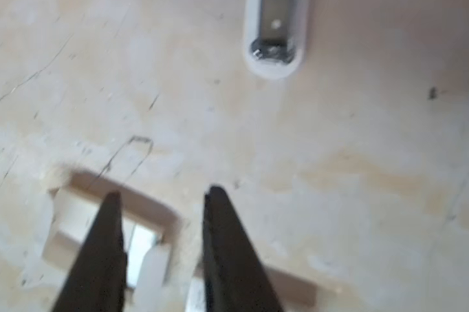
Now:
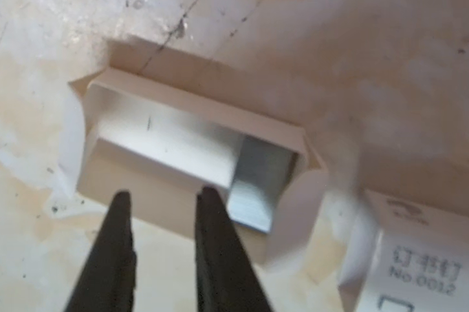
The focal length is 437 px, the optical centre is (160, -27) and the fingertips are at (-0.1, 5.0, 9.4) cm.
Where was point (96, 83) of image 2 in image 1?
[62, 191]
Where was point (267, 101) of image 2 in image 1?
[148, 211]
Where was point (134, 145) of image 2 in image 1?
[77, 236]
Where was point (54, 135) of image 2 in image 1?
[31, 229]
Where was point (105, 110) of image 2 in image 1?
[64, 213]
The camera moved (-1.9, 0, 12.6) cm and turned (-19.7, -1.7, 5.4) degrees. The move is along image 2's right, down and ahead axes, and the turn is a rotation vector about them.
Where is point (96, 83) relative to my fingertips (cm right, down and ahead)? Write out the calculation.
In image 1: (62, 191)
Lens distortion: small, but non-square pixels can throw off triangulation
Depth by eye ≈ 11.2 cm
Right of the camera = (x - centre x) · depth / focal length = (96 - 160) · 11.2 / 437 = -1.6 cm
Down from the camera = (y - centre y) · depth / focal length = (83 - (-27)) · 11.2 / 437 = 2.8 cm
Offset = (right, down, depth) - fingertips = (-1.6, 2.8, 11.2) - (-0.1, 5.0, 9.4) = (-1.5, -2.2, 1.8) cm
Would closing now pinch that exact spot? no
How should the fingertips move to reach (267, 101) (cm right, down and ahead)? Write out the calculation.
In image 1: (148, 211)
Lens distortion: small
With the camera's turn undone = (148, 211) rotated by (19.7, 1.7, -5.4) degrees = (175, 41)
Parallax in x = 175 - 267 = -92 px
Pixels from centre = 175 - 160 = 15 px
Depth = (focal length · move right - pixels from centre · move ahead) / parallax = (437 · (-1.9) - 15 · 12.6) / (-92) = (-830.3 - 189) / (-92) = -1019.3 / (-92) = 11.1 cm
Right of the camera ≈ 2.7 cm
Down from the camera ≈ 3.1 cm
Offset = (right, down, depth) - fingertips = (2.7, 3.1, 11.1) - (-0.1, 5.0, 9.4) = (2.8, -1.9, 1.7) cm
Would closing now pinch that exact spot? no
